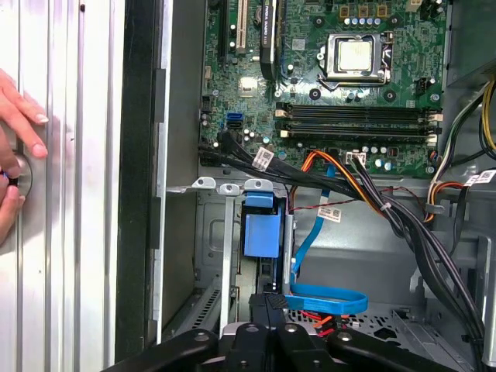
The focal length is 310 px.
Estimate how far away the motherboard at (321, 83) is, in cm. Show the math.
Real span ~ 24.5 cm
Edge pixels: (203, 79), (442, 89)
Apparent span = sqrt((442 - 203)**2 + (89 - 79)**2) = 239 px
Depth = focal length * real span / apparent span = 310 * 24.5 / 239 = 31.8 cm
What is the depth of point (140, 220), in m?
0.18
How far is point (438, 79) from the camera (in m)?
0.31
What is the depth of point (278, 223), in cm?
19.1
